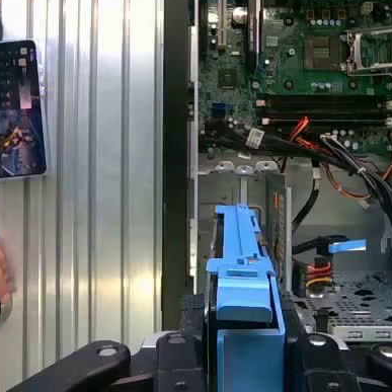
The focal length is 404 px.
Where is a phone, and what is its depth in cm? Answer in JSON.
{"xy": [12, 108], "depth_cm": 47.5}
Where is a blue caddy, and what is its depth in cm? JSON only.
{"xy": [242, 291], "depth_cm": 12.4}
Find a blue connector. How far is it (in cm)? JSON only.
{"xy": [349, 246], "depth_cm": 30.5}
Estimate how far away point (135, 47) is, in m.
0.488
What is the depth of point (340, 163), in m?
0.410
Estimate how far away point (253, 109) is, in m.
0.467
